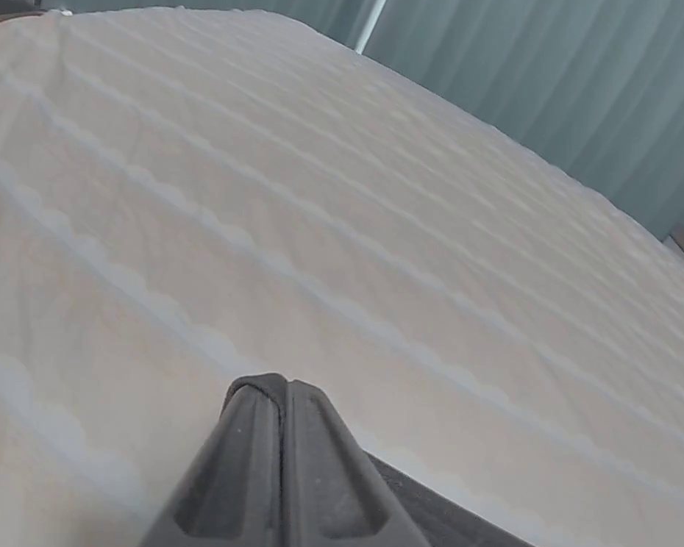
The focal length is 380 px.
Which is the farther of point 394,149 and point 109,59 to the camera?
point 394,149

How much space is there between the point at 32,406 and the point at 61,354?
27mm

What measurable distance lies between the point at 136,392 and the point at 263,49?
605 mm

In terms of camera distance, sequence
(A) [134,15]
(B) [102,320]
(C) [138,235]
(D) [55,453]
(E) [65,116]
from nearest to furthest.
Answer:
1. (D) [55,453]
2. (B) [102,320]
3. (C) [138,235]
4. (E) [65,116]
5. (A) [134,15]

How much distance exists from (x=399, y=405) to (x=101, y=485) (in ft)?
0.491

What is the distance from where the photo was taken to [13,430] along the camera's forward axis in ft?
0.364

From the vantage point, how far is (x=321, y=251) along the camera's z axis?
270 millimetres

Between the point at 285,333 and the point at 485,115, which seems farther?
the point at 485,115

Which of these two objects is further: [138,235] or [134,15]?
[134,15]

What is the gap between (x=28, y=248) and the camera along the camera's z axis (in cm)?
15.8

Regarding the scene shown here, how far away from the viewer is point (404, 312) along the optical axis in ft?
0.875

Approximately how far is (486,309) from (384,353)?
0.410ft

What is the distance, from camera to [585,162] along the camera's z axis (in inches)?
47.48

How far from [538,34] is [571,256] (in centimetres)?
91.6

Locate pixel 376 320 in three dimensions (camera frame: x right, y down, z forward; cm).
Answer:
(2.2, 3.0, 25.0)

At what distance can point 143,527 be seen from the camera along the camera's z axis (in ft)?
0.386

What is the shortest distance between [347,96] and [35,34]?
0.454 meters

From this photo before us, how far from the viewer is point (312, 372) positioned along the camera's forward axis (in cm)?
20.0

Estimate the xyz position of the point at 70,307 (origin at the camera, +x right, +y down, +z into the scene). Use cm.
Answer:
(-12.6, 2.1, 15.4)

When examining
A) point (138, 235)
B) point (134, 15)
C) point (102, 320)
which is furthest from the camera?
point (134, 15)

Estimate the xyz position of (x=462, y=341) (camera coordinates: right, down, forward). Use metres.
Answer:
(0.086, 0.049, 0.273)

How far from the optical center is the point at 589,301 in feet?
1.397

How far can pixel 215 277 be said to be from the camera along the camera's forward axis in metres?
0.211
